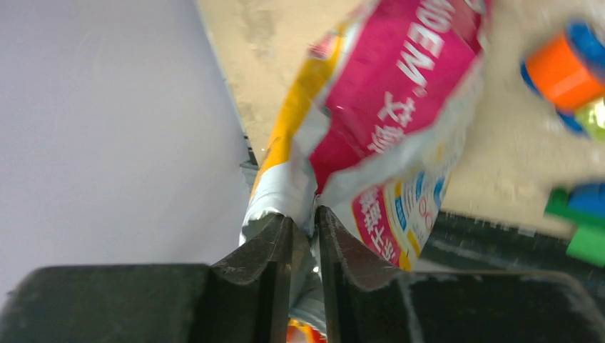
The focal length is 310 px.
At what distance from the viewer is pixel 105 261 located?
57.6 centimetres

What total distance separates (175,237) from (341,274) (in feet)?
2.228

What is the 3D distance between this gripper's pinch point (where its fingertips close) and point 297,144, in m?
0.042

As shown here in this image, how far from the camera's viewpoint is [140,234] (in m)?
0.616

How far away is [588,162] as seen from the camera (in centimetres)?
31.0

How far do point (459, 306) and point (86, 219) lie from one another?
65.8cm

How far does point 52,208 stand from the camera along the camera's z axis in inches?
19.88

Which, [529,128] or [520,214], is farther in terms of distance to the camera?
[520,214]

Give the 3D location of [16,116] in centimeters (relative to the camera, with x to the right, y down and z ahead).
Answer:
(-43.6, -8.9, 45.6)

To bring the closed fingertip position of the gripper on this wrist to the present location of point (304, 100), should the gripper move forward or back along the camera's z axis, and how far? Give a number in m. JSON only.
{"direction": "forward", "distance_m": 0.023}

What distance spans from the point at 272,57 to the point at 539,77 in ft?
1.255

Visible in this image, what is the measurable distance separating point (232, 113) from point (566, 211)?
2.085 ft

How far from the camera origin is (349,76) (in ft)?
0.617

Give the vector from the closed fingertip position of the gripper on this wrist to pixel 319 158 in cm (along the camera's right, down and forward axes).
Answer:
(0.8, -3.5, 1.4)

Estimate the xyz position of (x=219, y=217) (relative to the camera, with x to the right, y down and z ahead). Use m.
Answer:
(-0.216, 0.101, 0.752)

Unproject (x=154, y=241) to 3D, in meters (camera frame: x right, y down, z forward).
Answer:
(-0.320, 0.137, 0.640)

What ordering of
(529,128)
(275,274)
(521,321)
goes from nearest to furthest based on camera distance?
1. (521,321)
2. (275,274)
3. (529,128)

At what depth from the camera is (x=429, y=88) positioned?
20.7 cm

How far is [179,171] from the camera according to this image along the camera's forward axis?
657 mm

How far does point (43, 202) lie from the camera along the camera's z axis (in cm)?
49.6

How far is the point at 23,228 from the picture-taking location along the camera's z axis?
0.481m

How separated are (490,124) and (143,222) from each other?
0.620 m

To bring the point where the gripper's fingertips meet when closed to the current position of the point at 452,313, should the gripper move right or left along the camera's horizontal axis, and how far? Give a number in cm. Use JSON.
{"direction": "right", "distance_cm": 1.7}

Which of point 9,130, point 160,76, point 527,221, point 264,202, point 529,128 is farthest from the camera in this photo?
point 160,76

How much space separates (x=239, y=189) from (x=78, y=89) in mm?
386

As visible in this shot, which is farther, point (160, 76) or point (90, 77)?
point (160, 76)
